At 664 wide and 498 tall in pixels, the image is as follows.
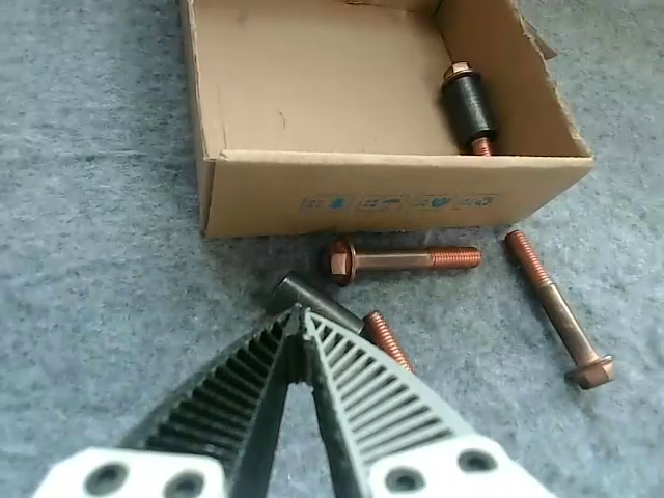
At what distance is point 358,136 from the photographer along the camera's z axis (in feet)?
0.750

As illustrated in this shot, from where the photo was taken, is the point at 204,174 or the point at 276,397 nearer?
the point at 276,397

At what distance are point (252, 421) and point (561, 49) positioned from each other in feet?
1.046

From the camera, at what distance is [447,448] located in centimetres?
7.8

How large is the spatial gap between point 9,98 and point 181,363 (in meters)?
0.131

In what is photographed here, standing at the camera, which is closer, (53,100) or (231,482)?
(231,482)

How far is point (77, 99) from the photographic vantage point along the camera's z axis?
19.9cm

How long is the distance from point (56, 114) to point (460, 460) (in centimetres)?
19.9

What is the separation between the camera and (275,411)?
0.346 feet

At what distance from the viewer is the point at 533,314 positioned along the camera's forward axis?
21.2cm

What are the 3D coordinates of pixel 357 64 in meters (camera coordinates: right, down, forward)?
(0.013, -0.097, 0.249)

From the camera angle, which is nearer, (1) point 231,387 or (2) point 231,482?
(2) point 231,482

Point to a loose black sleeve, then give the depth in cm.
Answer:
(311, 299), 17.3 cm

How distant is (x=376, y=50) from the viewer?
0.257 m

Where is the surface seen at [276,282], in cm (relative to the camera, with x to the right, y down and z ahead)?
(-2.2, 1.4, 18.6)

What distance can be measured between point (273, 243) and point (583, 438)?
0.494 ft

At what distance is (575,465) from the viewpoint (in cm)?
18.6

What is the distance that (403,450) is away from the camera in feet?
0.268
